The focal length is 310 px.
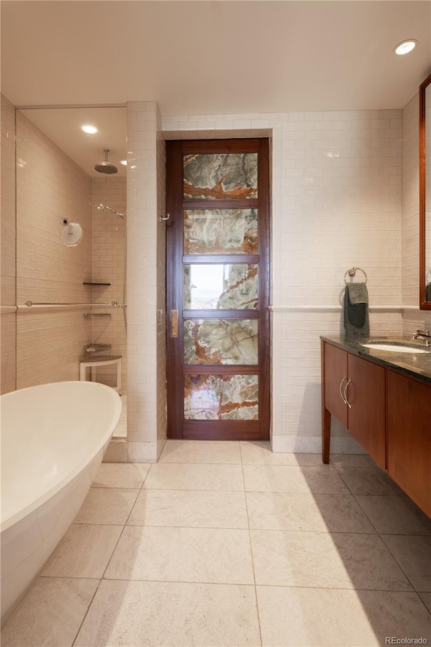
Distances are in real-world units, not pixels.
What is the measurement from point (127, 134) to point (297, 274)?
1.66 m

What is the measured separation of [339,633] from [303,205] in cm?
244

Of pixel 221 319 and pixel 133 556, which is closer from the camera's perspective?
pixel 133 556

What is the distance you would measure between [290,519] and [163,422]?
4.08ft

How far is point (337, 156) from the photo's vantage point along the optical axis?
2398 millimetres

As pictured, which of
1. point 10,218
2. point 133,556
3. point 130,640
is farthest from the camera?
point 10,218

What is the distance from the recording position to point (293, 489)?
1949 millimetres

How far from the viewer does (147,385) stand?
2318 millimetres

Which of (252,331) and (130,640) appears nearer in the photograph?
(130,640)

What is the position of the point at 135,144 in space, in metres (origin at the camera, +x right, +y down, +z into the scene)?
(-0.59, -1.33, 2.27)

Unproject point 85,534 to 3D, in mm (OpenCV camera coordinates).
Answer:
(-653, 1063, 1544)

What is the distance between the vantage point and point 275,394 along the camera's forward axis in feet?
8.14

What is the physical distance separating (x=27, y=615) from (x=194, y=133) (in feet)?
9.81

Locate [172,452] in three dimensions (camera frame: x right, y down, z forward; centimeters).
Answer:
(-34, 103, 246)

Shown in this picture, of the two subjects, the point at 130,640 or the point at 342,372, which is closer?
the point at 130,640

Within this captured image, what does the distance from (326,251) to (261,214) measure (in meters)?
0.63

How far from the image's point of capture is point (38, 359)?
234cm

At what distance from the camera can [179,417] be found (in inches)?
106

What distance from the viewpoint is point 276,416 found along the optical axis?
2.48 m

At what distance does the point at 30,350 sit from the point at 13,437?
80cm

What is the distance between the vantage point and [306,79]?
2021 millimetres

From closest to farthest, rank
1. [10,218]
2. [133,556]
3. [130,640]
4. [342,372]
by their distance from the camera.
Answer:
[130,640] → [133,556] → [342,372] → [10,218]

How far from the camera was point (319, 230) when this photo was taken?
2.42 meters
